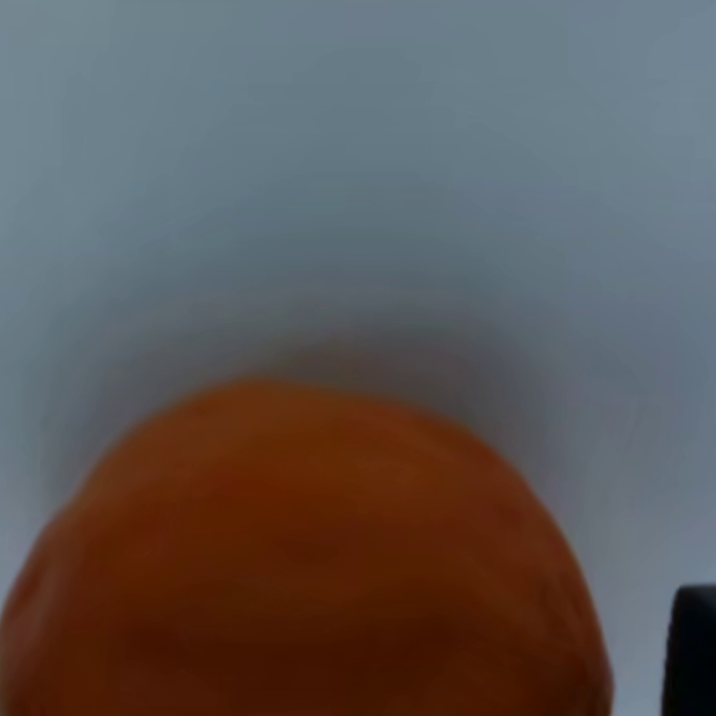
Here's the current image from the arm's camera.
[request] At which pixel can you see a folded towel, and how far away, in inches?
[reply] I can't see the folded towel here.
